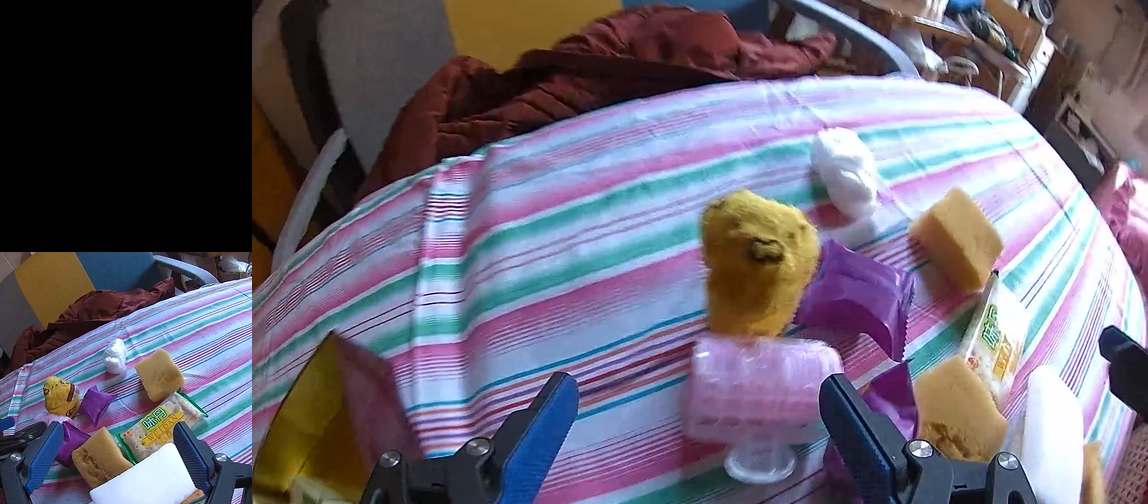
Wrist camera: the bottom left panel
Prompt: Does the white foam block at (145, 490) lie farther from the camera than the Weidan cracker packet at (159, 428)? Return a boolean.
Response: False

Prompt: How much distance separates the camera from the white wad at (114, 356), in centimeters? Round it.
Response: I'd estimate 29 centimeters.

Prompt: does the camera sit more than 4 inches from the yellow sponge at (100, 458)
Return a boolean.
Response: True

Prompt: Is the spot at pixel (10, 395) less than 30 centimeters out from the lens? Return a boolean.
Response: False

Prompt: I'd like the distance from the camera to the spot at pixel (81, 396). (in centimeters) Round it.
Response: It's 30 centimeters away.

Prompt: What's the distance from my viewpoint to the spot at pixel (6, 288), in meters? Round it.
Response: Depth: 0.71 meters.

